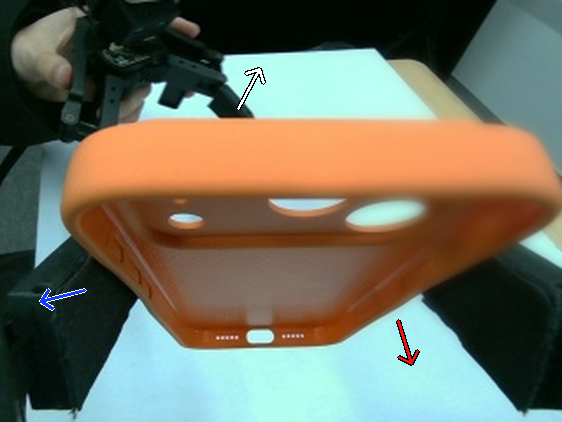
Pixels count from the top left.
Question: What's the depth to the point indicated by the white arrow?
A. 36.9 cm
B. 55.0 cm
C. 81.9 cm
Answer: B

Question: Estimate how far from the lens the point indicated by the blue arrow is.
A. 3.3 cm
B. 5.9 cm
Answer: B

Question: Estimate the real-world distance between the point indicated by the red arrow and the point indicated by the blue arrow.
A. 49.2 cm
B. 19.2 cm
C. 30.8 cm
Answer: C

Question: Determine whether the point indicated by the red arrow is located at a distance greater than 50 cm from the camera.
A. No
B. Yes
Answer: A

